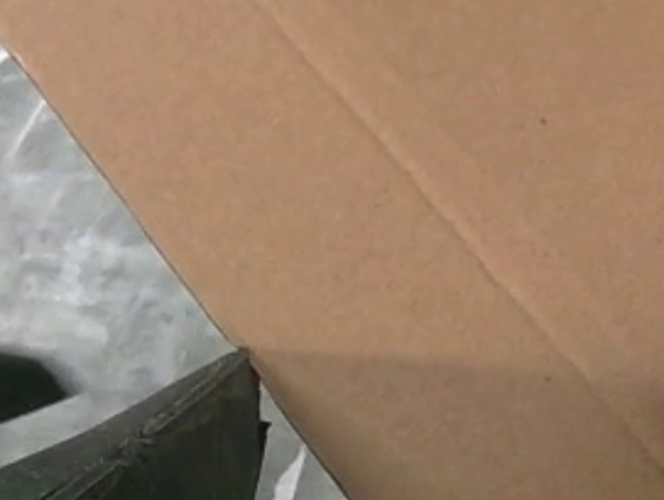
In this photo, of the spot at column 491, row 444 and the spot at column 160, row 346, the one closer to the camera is the spot at column 491, row 444.
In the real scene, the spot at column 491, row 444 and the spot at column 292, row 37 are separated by 3.0 inches, point to point.
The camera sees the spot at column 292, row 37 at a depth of 6.6 inches.
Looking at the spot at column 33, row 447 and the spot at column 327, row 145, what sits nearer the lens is the spot at column 327, row 145.
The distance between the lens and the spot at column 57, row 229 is 13.5 inches.
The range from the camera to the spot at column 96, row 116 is 6.5 inches.
